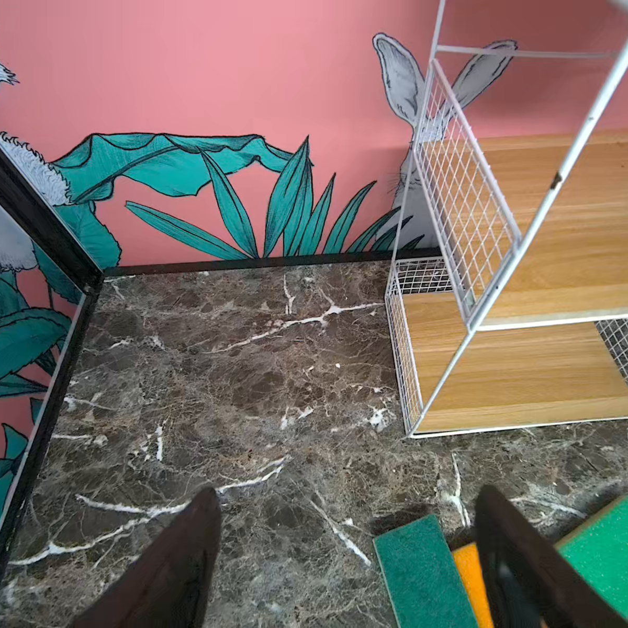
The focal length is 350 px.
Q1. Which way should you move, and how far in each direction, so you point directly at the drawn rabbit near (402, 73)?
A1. right: 2.9 inches and up: 5.0 inches

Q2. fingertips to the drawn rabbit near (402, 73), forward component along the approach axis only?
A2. 16.3 inches

